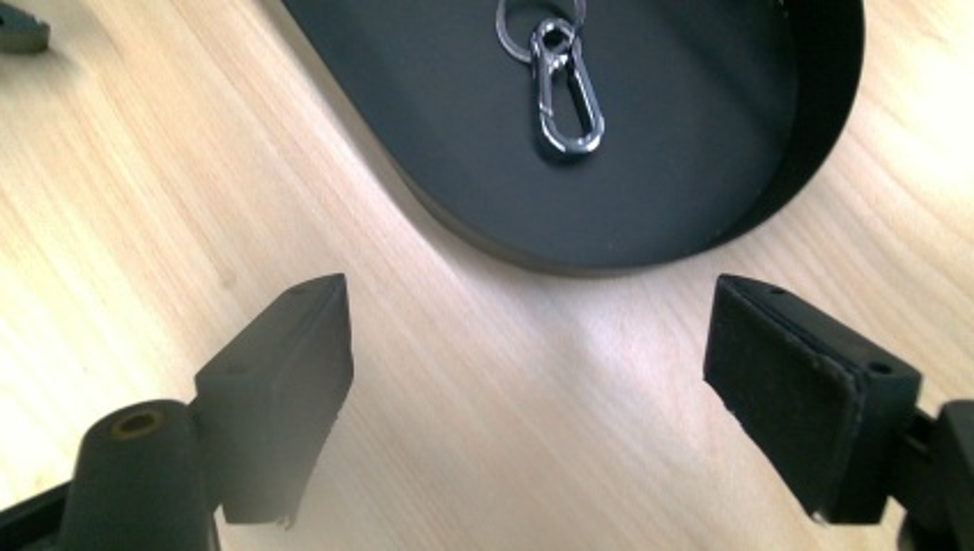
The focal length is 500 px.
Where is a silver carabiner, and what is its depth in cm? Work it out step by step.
Pixel: (557, 58)
Edge pixels: (538, 95), (588, 80)
Size in pixels = sqrt((588 - 538)^2 + (95 - 80)^2) = 52 px
Real size: about 1.8 cm
Depth = focal length * real size / size in pixels = 500 * 1.8 / 52 = 17.3 cm
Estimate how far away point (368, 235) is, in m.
0.17
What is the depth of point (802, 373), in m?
0.07
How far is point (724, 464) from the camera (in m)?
0.16
